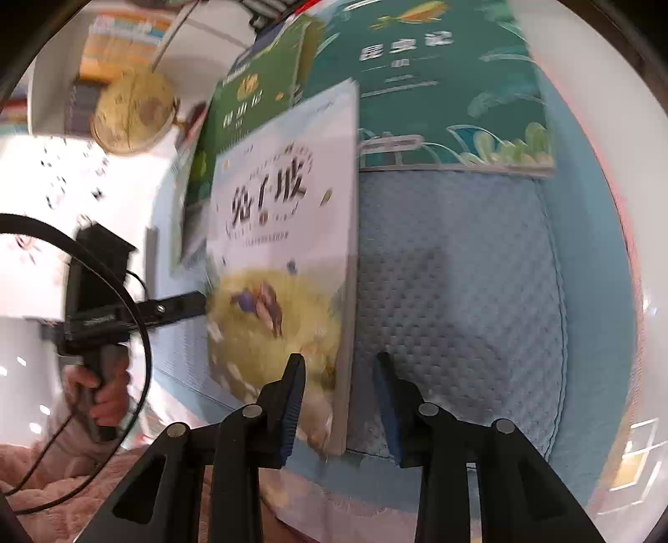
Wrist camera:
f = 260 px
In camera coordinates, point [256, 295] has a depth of 0.176 m.
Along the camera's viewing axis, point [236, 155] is 0.217 m out.
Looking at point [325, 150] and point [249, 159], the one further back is point [249, 159].
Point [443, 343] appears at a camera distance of 0.105 m.
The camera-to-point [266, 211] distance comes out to 0.176 m.
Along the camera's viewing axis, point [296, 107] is 0.167 m out.
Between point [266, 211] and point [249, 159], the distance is 0.070 m.
